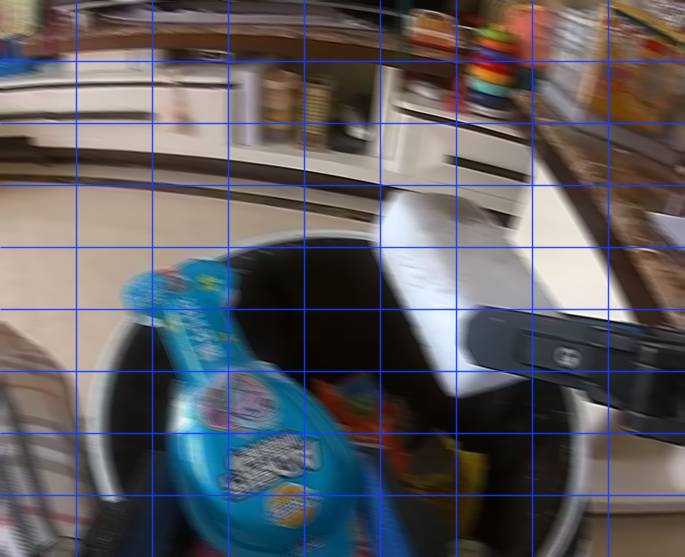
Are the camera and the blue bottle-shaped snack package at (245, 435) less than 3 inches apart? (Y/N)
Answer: N
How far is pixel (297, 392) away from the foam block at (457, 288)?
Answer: 2.7 inches
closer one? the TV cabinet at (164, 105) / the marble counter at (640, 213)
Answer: the marble counter
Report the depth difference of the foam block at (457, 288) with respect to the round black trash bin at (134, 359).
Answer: -0.9 inches
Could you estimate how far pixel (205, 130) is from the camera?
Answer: 47.7 inches
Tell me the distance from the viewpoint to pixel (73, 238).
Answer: 41.6 inches
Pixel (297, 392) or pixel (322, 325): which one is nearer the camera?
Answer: pixel (297, 392)
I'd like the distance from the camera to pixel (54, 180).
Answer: 49.6 inches
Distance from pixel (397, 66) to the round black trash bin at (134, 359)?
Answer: 43.5 inches
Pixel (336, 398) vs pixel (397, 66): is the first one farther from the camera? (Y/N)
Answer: N
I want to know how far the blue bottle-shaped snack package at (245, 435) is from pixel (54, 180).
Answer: 58.3 inches
